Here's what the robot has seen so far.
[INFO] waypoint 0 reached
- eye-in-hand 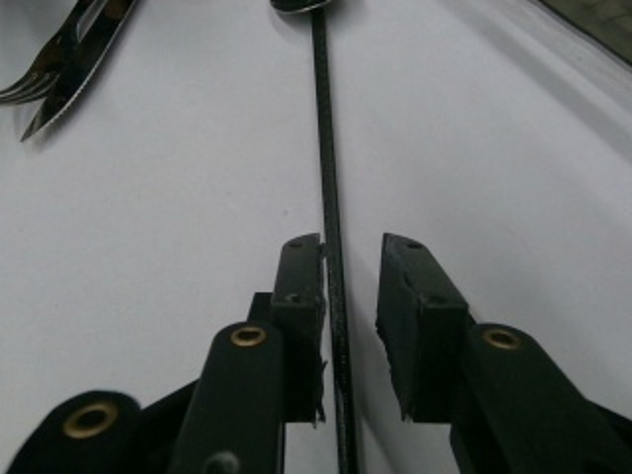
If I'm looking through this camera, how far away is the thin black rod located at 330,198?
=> 0.145 m
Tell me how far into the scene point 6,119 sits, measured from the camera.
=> 0.182 m
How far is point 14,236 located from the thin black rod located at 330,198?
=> 0.115 m
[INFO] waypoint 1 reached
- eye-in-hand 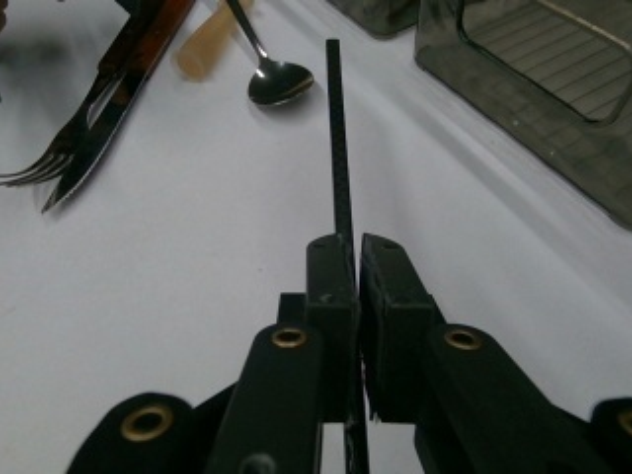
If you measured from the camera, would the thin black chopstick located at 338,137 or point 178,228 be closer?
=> the thin black chopstick located at 338,137
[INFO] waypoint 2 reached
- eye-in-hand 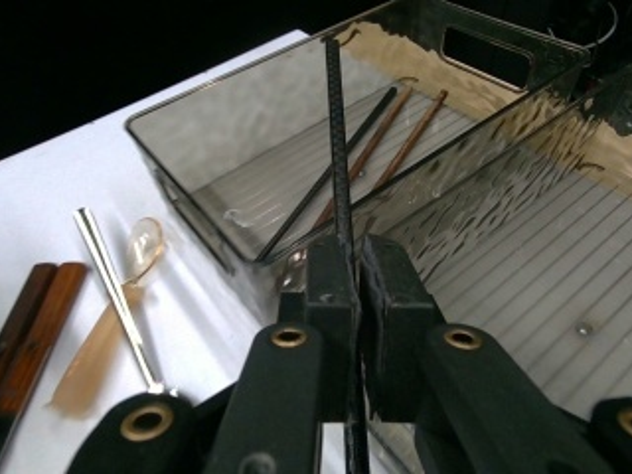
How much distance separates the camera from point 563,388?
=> 0.212 m
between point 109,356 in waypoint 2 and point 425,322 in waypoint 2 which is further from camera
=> point 109,356 in waypoint 2
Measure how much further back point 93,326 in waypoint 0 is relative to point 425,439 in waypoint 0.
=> 0.024 m
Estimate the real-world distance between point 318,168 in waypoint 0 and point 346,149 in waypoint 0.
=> 0.013 m
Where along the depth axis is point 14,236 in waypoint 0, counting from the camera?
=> 0.153 m
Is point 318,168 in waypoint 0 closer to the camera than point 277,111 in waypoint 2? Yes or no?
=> yes
